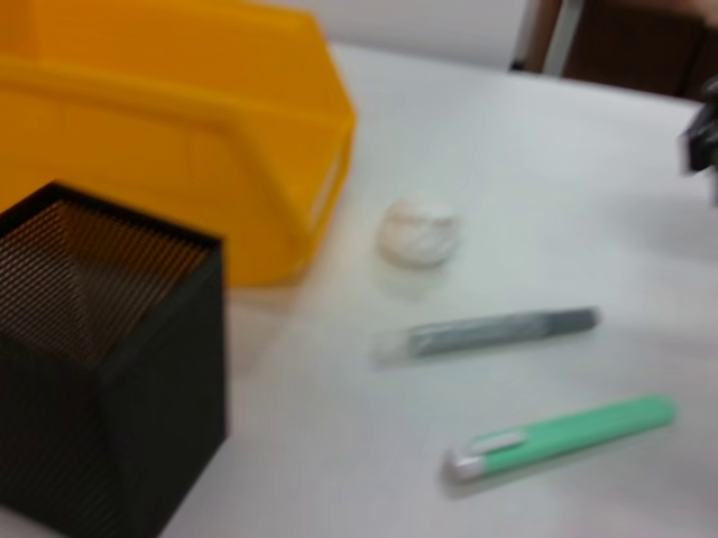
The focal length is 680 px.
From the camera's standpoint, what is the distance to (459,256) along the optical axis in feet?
1.410

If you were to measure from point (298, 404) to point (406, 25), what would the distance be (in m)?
0.517

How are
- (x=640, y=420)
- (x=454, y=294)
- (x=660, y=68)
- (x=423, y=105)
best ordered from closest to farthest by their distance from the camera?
(x=640, y=420) → (x=454, y=294) → (x=423, y=105) → (x=660, y=68)

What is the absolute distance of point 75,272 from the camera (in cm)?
27.0

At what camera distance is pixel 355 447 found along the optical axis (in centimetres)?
30.4

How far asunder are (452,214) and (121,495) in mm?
246

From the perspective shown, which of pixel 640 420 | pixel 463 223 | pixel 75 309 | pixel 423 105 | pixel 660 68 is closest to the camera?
pixel 75 309

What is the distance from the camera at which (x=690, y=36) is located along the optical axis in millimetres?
2235

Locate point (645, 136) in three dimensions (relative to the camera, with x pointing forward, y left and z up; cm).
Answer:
(60.4, -25.7, 11.9)

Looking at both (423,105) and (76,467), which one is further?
(423,105)

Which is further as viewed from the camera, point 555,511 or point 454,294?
point 454,294

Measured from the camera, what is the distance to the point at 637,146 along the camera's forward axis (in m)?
0.585

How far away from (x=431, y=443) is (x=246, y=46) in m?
0.257

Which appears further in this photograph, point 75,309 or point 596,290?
point 596,290

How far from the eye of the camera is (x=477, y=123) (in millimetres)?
587

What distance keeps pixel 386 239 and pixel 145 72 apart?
0.608 ft

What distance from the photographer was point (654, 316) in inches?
15.85

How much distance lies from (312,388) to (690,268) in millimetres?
272

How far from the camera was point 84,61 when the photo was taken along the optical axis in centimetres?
43.2

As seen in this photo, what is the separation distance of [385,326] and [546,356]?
0.285ft

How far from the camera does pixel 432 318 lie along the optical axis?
0.379 meters

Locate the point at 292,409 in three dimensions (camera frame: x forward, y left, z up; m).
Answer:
(0.317, 0.027, -0.064)

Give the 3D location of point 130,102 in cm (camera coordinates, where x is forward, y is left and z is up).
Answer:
(30.7, 9.8, 7.6)
